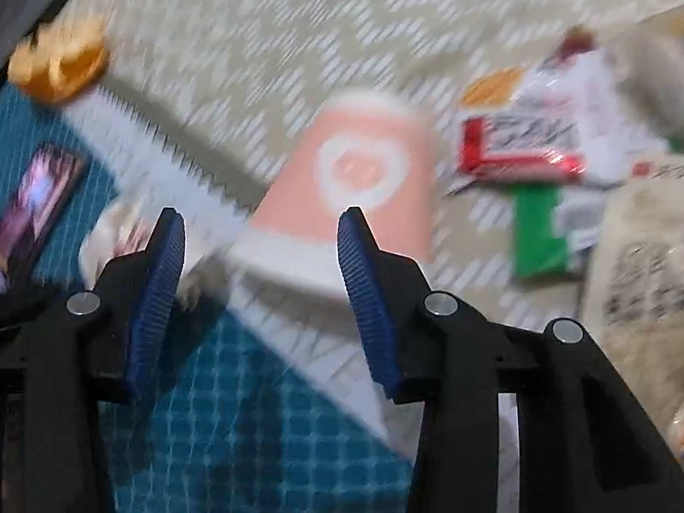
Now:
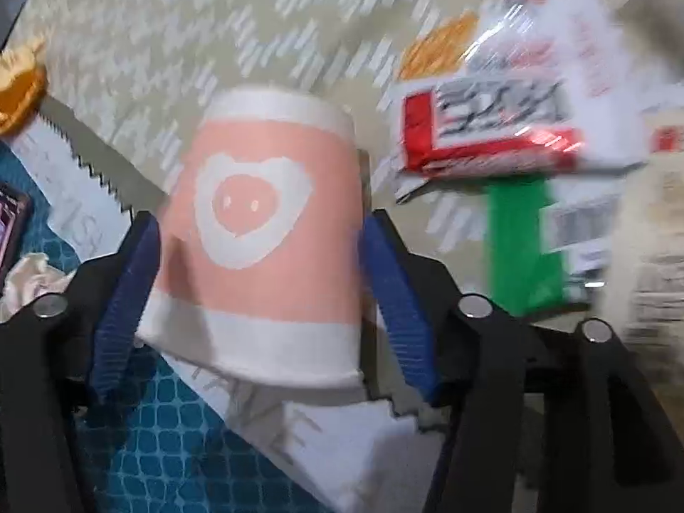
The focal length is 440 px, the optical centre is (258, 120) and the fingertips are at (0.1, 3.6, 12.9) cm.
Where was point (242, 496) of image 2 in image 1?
[295, 429]
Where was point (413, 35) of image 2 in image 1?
[468, 78]
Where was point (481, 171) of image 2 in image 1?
[514, 176]
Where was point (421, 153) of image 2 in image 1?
[474, 158]
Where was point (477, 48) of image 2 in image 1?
[520, 92]
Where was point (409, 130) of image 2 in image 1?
[466, 142]
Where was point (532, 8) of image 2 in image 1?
[559, 72]
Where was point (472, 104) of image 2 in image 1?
[513, 129]
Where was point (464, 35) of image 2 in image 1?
[512, 82]
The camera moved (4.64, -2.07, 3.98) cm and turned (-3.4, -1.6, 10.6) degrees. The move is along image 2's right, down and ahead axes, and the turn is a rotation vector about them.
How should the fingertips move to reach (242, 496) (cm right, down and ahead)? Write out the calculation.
Same point in image 1: (295, 429)
Lens distortion: too large to triangulate
Estimated depth ≈ 11.0 cm
Right of the camera ≈ -0.5 cm
Down from the camera ≈ 13.1 cm
Offset = (right, down, depth) − fingertips = (-0.5, 13.1, 11.0) − (0.1, 3.6, 12.9) = (-0.6, 9.5, -1.9) cm
Between the fingers? no
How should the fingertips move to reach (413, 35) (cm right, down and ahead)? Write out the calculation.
Same point in image 1: (468, 78)
Lens distortion: too large to triangulate
Estimated depth ≈ 16.2 cm
Right of the camera ≈ 6.1 cm
Down from the camera ≈ -3.3 cm
Offset = (right, down, depth) − fingertips = (6.1, -3.3, 16.2) − (0.1, 3.6, 12.9) = (6.0, -6.9, 3.3) cm
Between the fingers? no
